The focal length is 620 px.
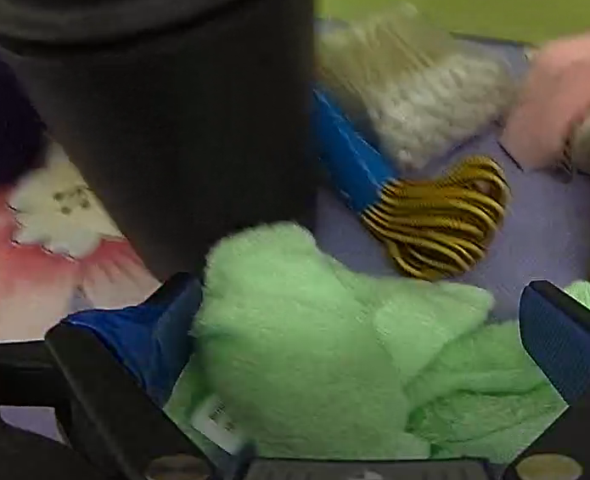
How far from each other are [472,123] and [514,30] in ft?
0.255

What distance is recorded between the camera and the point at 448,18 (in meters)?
0.261

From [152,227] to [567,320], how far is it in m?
0.109

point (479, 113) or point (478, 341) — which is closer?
point (478, 341)

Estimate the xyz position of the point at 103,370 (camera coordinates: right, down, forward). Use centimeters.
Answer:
(-2.6, 1.8, 8.3)

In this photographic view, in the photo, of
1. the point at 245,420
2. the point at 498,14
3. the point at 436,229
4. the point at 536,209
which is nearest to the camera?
the point at 245,420

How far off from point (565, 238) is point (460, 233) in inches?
1.69

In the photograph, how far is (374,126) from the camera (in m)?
0.200

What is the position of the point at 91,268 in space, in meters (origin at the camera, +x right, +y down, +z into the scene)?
(-0.070, 0.011, 0.210)

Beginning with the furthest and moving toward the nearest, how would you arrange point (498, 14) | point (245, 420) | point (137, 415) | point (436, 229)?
1. point (498, 14)
2. point (436, 229)
3. point (245, 420)
4. point (137, 415)

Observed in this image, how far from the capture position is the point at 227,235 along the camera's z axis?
17.2cm

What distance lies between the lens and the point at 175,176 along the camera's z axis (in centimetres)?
14.9

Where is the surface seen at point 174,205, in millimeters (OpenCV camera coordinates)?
(-31, -8, 159)

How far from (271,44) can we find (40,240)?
0.432ft

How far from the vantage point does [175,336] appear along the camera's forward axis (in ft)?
0.419

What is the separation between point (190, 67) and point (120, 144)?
28mm

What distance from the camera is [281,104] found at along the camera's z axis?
0.491 feet

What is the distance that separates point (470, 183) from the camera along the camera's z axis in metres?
0.182

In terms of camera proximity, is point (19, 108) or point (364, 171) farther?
point (19, 108)

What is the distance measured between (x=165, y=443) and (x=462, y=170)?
13.9cm

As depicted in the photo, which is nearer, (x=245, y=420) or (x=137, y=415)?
(x=137, y=415)

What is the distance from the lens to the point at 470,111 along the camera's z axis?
0.668 ft

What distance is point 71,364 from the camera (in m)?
0.084
